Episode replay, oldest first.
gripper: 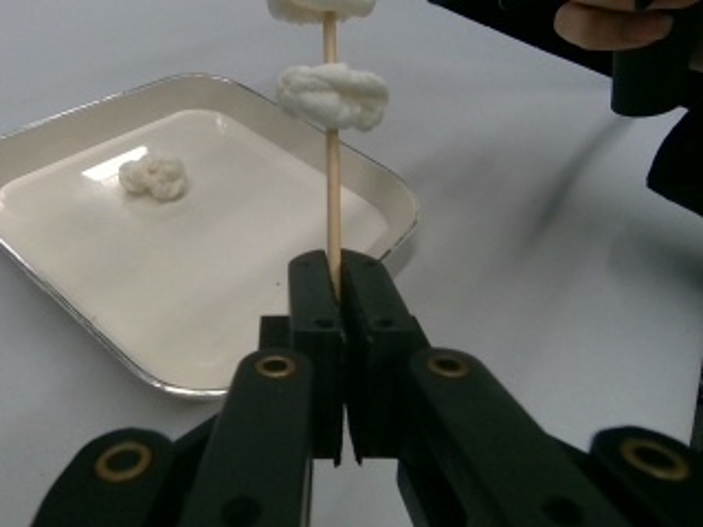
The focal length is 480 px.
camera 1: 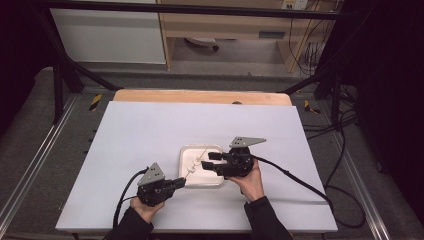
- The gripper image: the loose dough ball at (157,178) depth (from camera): 20.4 cm
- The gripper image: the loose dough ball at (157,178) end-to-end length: 2.8 cm
